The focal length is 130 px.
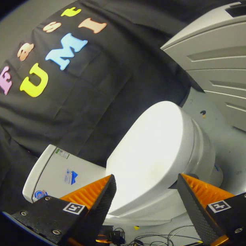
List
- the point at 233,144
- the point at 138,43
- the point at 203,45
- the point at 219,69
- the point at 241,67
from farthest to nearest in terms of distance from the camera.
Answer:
the point at 138,43
the point at 233,144
the point at 219,69
the point at 203,45
the point at 241,67

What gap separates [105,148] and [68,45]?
1.138 meters

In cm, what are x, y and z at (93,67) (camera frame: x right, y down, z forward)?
(-26.8, -51.3, 97.4)

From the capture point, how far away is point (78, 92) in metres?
1.012

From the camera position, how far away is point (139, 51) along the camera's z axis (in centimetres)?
96.2

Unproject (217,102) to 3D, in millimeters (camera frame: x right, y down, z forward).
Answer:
(321, -84, 358)

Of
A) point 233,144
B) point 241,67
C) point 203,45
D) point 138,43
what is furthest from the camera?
point 138,43

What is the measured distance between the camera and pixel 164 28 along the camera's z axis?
2.261ft

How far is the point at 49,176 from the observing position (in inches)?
13.90

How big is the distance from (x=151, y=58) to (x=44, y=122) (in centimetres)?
114.1

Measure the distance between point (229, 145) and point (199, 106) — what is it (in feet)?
1.409

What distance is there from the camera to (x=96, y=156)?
1.134 m

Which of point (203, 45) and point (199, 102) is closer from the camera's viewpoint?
point (203, 45)

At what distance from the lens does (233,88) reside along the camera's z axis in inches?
8.52

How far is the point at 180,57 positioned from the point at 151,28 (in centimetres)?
80.3

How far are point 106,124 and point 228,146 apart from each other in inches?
35.08

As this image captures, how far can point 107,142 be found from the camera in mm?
1115

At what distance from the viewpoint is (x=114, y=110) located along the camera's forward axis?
105.9 cm

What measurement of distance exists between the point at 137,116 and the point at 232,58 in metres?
0.950

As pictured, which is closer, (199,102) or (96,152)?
(199,102)

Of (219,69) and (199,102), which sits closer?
(219,69)

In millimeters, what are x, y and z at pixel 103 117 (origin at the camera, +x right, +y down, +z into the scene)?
(-167, -50, 1065)

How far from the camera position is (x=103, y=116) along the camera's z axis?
1.063 m
